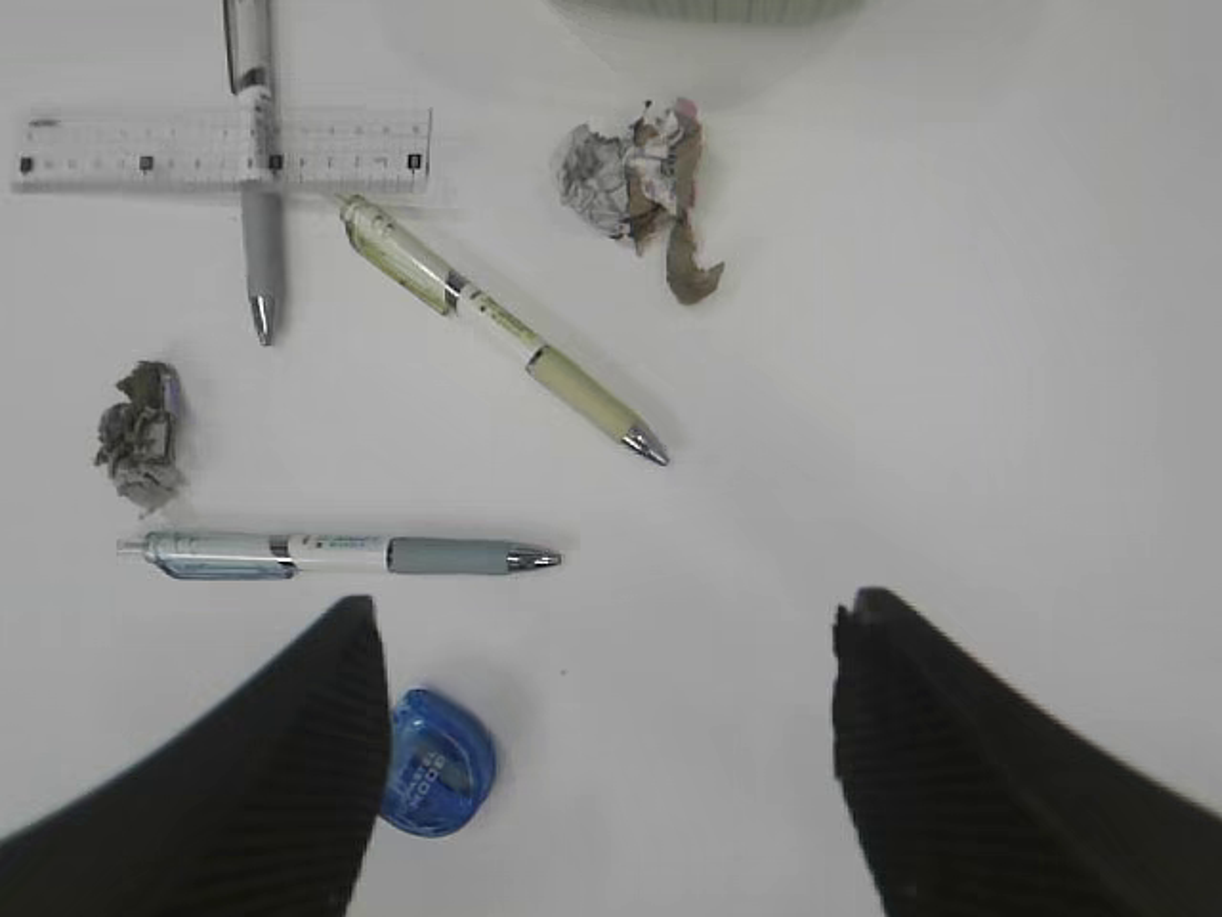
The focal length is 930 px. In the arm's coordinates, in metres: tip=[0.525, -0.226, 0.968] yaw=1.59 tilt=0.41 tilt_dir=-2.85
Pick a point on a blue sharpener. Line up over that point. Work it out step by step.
Blue sharpener: at (438, 761)
Going straight down, the gripper lands at: (662, 484)
Error right in the image ~ -0.069 m
Error up in the image ~ -0.083 m
Image right, in the arm's axes = (cos(yaw), sin(yaw)) = (cos(1.59), sin(1.59)) = (-0.019, 1.000)
Image up, in the arm's axes = (-sin(yaw), cos(yaw)) = (-1.000, -0.019)
Move = error right * image right + error up * image up = -0.069 * (-0.019, 1.000) + (-0.083) * (-1.000, -0.019) = (0.084, -0.067) m
Target = tip + move = (0.525, -0.226) + (0.084, -0.067) = (0.609, -0.293) m
Distance to move = sqrt(0.084**2 + (-0.067)**2) = 0.107 m
Lined up already (within 0.02 m)? 0.107 >= 0.02, so no
